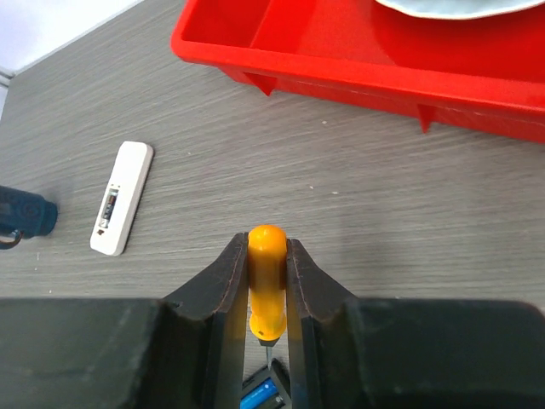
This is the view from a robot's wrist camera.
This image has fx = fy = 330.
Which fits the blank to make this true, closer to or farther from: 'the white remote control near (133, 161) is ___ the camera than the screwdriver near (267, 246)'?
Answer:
Farther from
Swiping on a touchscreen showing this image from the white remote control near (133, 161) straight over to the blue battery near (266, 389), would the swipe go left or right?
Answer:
Right
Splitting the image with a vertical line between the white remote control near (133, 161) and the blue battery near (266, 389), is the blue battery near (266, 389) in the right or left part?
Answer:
Right
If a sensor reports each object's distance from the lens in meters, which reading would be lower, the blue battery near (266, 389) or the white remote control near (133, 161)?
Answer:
The blue battery
